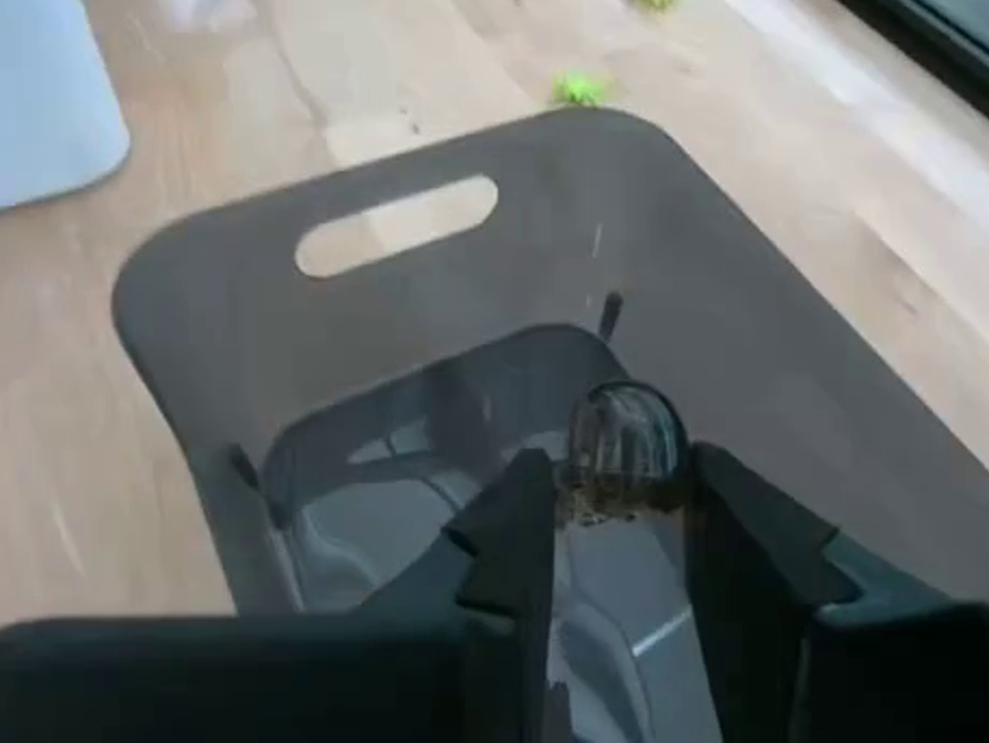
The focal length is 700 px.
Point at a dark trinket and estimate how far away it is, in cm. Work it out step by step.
Position in the image: (624, 445)
Edge pixels: (613, 381), (632, 516)
Span in pixels = sqrt((632 - 613)^2 + (516 - 381)^2) = 136 px
Real span: about 2.1 cm
Depth = focal length * real span / span in pixels = 700 * 2.1 / 136 = 10.8 cm
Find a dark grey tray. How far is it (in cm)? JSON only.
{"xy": [793, 397], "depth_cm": 17.2}
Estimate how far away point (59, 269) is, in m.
0.25
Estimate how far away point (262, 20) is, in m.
0.34
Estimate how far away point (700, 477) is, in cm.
9.4
